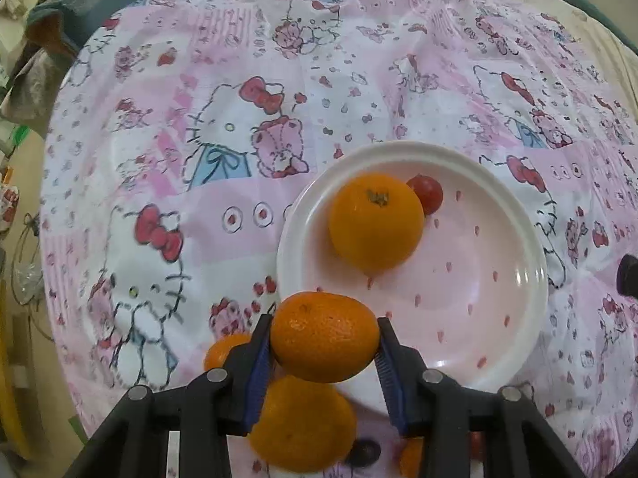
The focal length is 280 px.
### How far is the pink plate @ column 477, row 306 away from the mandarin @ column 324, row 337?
Approx. 14.8 centimetres

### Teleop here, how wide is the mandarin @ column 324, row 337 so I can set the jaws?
Approx. 4.1 centimetres

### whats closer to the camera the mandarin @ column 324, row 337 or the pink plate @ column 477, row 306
The mandarin

